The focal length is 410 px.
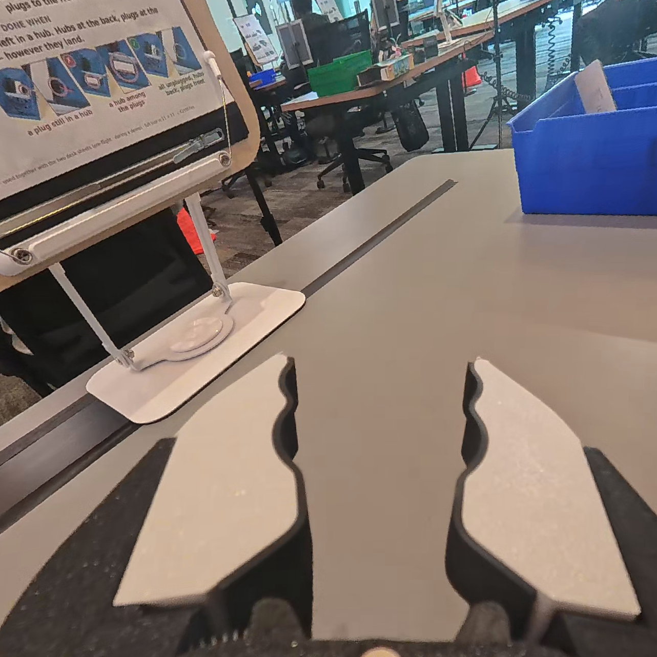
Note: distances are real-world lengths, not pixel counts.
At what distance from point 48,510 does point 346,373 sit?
0.852ft

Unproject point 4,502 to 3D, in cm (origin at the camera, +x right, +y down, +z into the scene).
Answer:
(-26.6, 15.2, 37.0)

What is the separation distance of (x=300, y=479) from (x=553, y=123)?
479mm

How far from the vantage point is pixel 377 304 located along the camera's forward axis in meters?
0.442

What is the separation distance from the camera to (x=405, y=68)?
231.7 cm

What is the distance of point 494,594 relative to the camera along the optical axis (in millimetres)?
59

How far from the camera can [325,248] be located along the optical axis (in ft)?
2.018

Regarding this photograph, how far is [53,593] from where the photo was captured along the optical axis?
61 millimetres

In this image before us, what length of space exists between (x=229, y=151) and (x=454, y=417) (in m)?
0.331

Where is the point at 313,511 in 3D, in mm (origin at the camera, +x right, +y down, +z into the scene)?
(-7, 120, 253)

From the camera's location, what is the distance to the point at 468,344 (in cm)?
33.8

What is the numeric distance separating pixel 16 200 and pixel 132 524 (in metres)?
0.351

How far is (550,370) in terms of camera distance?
0.929ft

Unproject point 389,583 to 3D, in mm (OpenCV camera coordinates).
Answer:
(33, 136, 198)

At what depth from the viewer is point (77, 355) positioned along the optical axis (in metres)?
1.160

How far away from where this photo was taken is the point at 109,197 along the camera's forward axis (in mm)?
390

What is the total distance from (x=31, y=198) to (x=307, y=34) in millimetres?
4542
